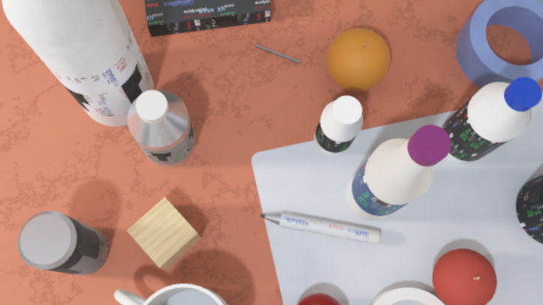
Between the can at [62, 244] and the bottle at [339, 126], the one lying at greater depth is the bottle.
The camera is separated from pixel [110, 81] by 566 millimetres.
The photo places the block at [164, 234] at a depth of 609 millimetres.
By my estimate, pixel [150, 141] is 584 millimetres from the camera.
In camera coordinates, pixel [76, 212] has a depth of 663 millimetres.
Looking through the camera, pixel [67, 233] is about 525 millimetres away.
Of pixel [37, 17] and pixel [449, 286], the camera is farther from pixel [449, 286].
